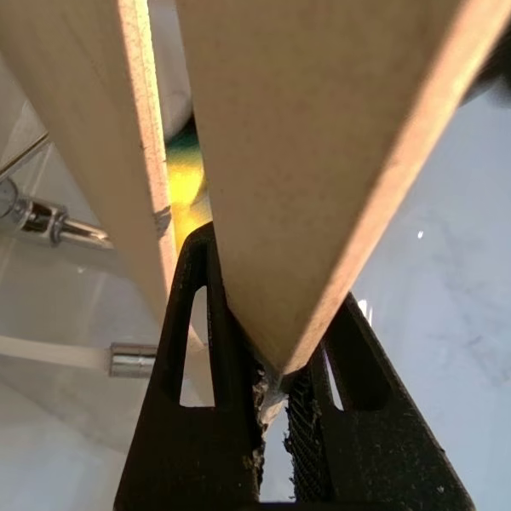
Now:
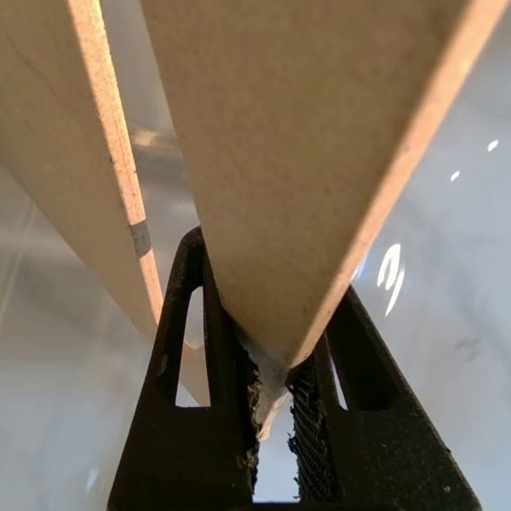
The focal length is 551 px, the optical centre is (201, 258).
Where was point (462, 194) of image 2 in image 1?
[378, 286]
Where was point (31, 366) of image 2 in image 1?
out of view
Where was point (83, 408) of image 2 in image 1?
[31, 475]
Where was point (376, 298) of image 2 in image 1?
hidden
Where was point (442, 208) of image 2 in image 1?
[360, 297]
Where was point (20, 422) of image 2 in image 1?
out of view
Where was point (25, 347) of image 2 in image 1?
out of view
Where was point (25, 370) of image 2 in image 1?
out of view
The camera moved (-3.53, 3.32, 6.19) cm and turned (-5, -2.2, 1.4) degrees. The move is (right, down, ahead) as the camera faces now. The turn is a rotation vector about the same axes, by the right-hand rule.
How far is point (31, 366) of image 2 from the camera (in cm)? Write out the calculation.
In image 1: out of view, so can't triangulate
Depth ≈ 51.4 cm
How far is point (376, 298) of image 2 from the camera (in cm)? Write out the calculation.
In image 1: hidden, so can't triangulate
Depth ≈ 50.3 cm
